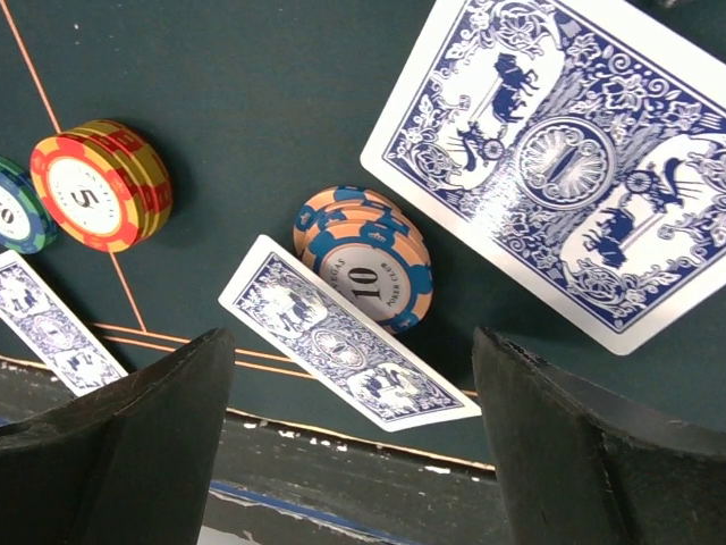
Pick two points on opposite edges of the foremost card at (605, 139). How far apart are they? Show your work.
Real size ≈ 6.3 cm
Edges: (514, 277), (675, 35)
Size in pixels = √((675 − 514)² + (277 − 35)²) = 291 px
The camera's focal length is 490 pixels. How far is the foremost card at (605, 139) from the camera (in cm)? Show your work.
Distance from the camera = focal length × real size / size in pixels = 490 × 6.3 / 291 = 10.6 cm
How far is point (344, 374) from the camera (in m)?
0.186
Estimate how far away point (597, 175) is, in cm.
11.1
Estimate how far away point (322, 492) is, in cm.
24.8
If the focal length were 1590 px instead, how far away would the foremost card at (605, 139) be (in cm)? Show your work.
Distance from the camera = focal length × real size / size in pixels = 1590 × 6.3 / 291 = 34.4 cm
